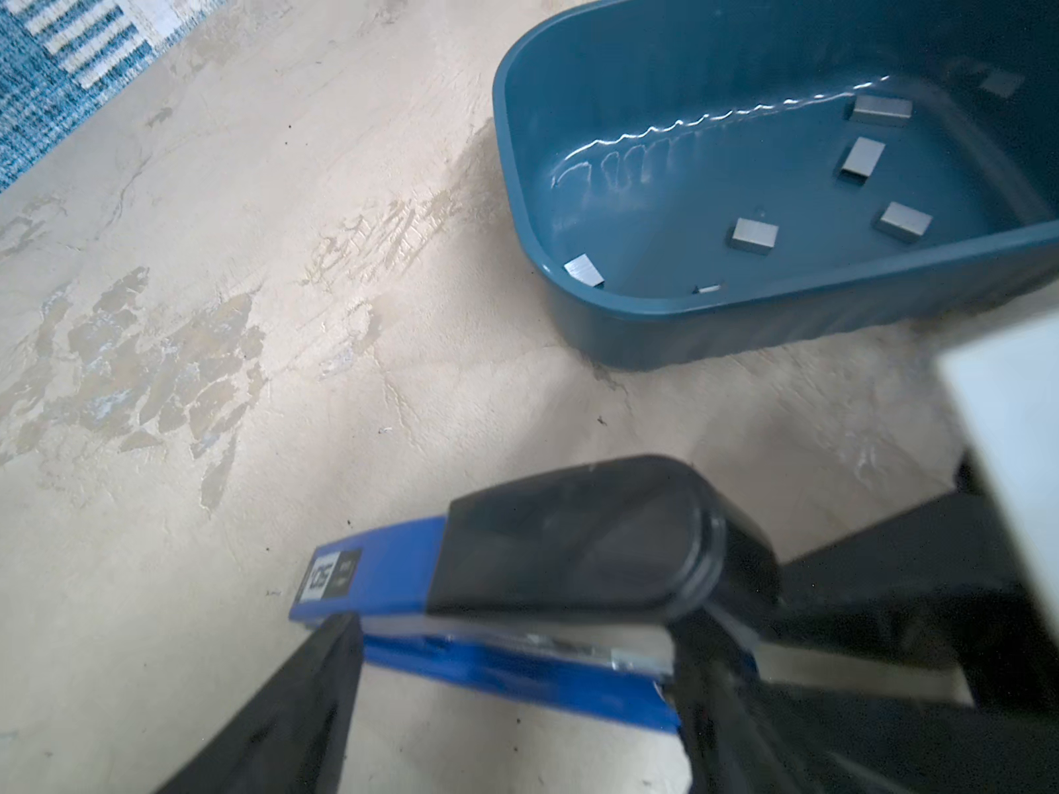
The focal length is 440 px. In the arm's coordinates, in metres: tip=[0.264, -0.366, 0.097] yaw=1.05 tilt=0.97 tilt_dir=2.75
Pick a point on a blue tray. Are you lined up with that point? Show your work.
Blue tray: at (672, 111)
Spot straight below the gripper: (548, 637)
Offset right in the picture ≈ 0.082 m
Offset up in the picture ≈ 0.241 m
Picture right, in the arm's axes = (cos(yaw), sin(yaw)) = (cos(1.05), sin(1.05)) = (0.498, 0.867)
Picture up, in the arm's axes = (-sin(yaw), cos(yaw)) = (-0.867, 0.498)
Move = offset right · picture right + offset up · picture up = 0.082 · (0.498, 0.867) + 0.241 · (-0.867, 0.498) = (-0.168, 0.191) m
New position = tip + move = (0.264, -0.366) + (-0.168, 0.191) = (0.096, -0.175) m
Length of the move = √((-0.168)² + 0.191²) = 0.254 m
Lined up (within 0.02 m)? 0.254 ≥ 0.02, so no
